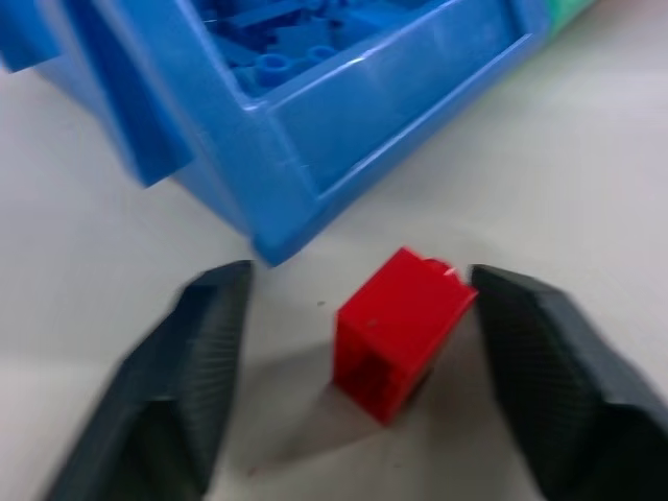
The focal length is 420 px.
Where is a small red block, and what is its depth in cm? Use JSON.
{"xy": [395, 324], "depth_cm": 7.7}
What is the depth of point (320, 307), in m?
0.104
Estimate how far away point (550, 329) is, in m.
0.072
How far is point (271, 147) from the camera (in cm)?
8.2
